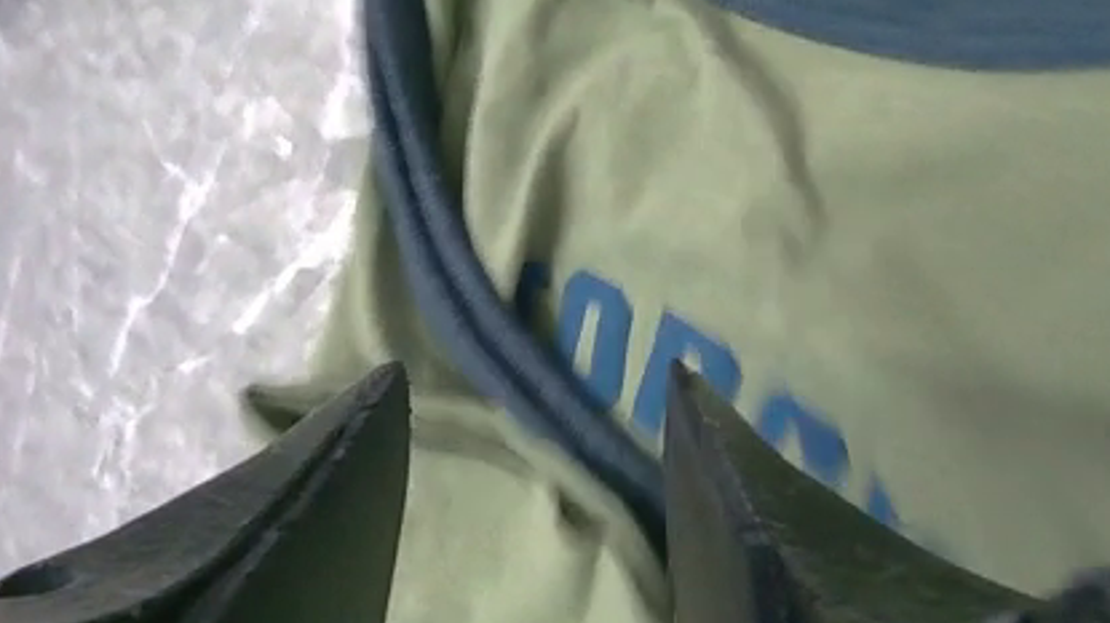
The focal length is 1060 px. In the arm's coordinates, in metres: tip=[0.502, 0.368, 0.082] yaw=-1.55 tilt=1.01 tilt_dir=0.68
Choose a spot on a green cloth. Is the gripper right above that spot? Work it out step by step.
Green cloth: at (1087, 308)
Where the gripper would land: (767, 333)
Gap right in the picture ≈ 0.054 m
Gap up in the picture ≈ 0.011 m
Picture right, in the arm's axes = (cos(yaw), sin(yaw)) = (cos(-1.55), sin(-1.55)) = (0.021, -1.000)
Picture up, in the arm's axes = (-sin(yaw), cos(yaw)) = (1.000, 0.021)
Move = gap right × picture right + gap up × picture up = 0.054 × (0.021, -1.000) + 0.011 × (1.000, 0.021) = (0.012, -0.054) m
Target = tip + move = (0.502, 0.368) + (0.012, -0.054) = (0.514, 0.314) m
Distance to move = √(0.012² + (-0.054)²) = 0.055 m
Lined up (within 0.02 m)? 0.055 ≥ 0.02, so no
